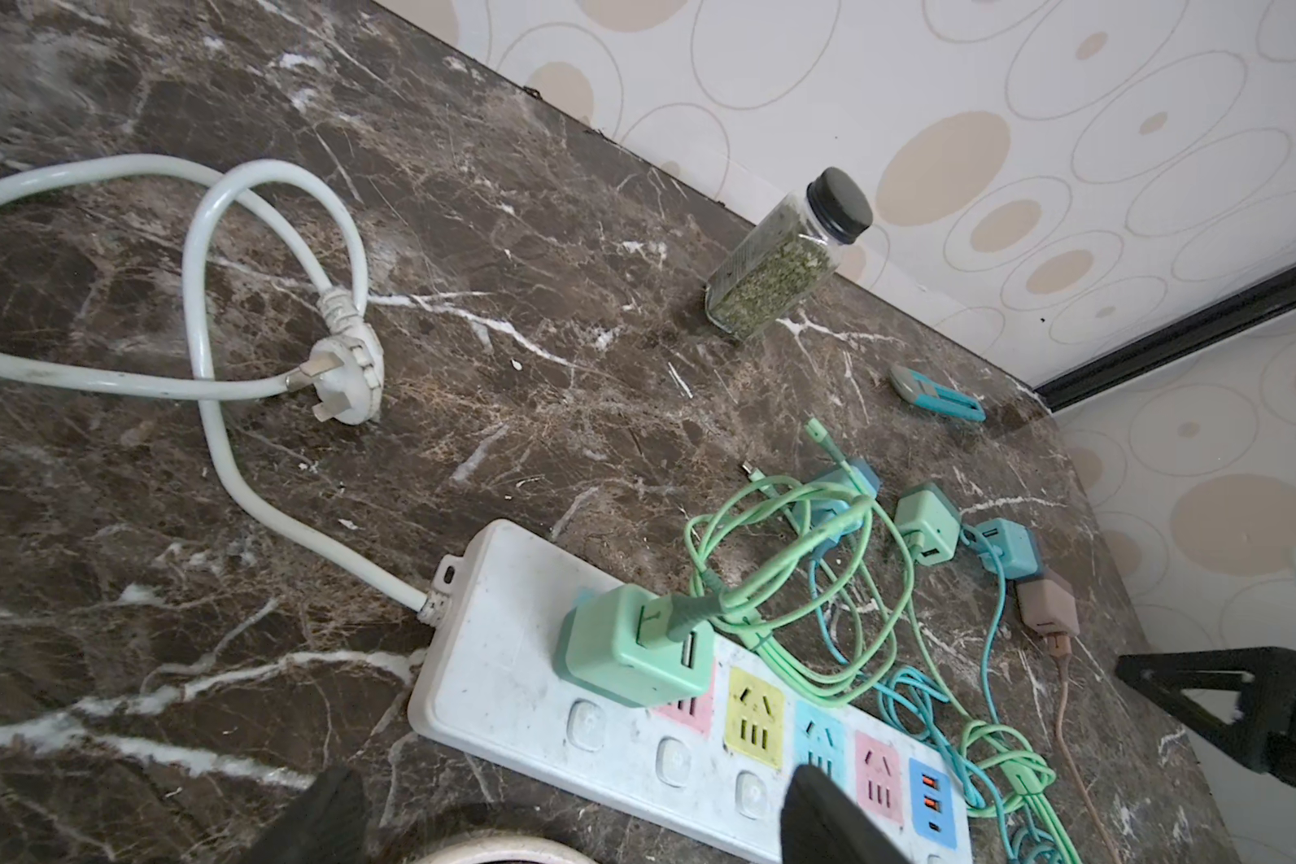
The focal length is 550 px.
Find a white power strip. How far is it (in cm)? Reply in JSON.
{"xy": [694, 767], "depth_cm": 22.3}
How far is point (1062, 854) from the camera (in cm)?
33.5
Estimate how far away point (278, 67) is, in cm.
28.5
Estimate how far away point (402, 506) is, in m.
0.234
